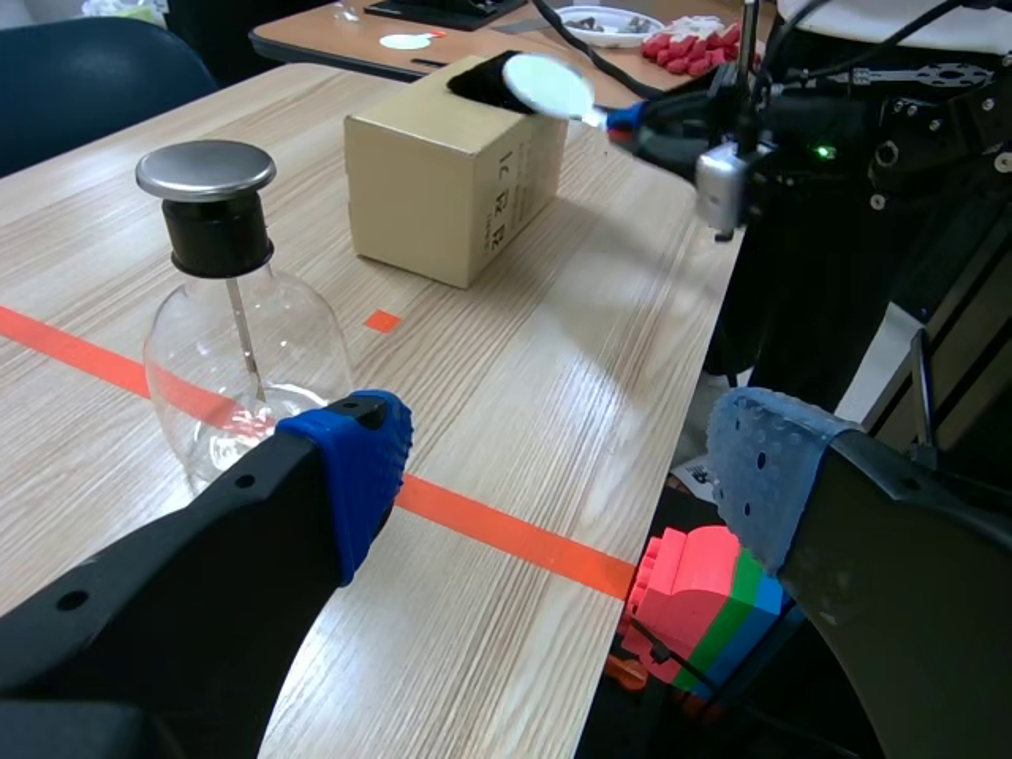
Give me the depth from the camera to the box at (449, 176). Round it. 40 cm.
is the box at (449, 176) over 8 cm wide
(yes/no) Yes.
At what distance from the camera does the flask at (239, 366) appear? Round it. 26 cm.
